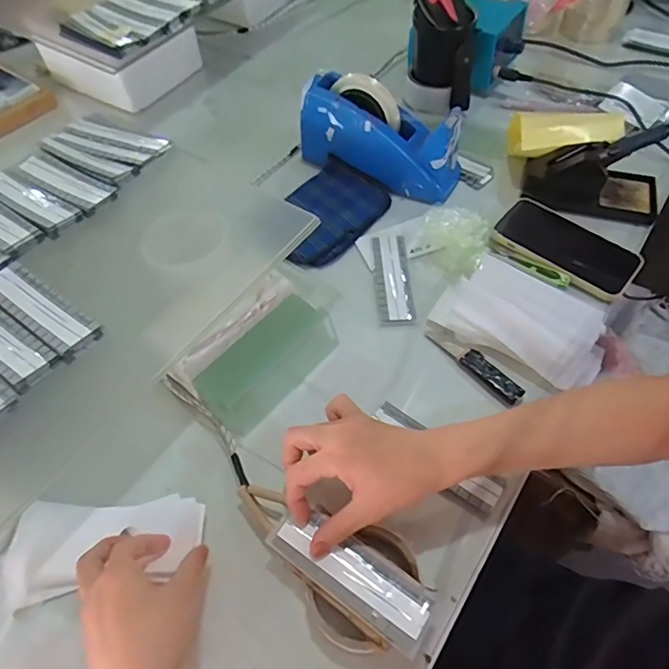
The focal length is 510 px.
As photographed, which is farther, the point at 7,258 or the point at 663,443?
the point at 7,258

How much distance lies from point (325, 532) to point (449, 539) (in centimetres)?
11.6

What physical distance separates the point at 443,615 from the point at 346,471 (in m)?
0.144

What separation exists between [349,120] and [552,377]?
0.396 metres

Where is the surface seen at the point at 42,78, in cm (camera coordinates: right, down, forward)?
(-49.9, -43.7, 86.4)

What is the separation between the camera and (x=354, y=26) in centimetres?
92.1

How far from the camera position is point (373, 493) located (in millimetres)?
374

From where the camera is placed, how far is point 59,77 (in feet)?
2.756

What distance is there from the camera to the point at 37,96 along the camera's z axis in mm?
807

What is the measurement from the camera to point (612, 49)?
0.876 metres

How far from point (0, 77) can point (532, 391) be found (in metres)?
0.917

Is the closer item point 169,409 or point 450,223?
point 169,409

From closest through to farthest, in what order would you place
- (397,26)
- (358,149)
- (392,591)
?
(392,591) → (358,149) → (397,26)

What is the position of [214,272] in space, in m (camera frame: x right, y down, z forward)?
(-0.121, -0.063, 0.511)

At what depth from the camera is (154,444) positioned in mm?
500

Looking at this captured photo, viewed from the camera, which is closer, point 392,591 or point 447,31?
point 392,591

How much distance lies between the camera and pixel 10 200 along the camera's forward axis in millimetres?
537

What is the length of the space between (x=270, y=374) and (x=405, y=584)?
230 mm

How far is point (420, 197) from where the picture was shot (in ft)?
2.197

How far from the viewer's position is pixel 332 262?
611mm

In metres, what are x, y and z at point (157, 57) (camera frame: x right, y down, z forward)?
(-0.281, -0.442, 0.807)

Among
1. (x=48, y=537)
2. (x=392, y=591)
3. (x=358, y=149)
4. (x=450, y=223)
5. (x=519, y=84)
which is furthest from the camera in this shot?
(x=519, y=84)

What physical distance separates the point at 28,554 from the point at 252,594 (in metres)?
0.190
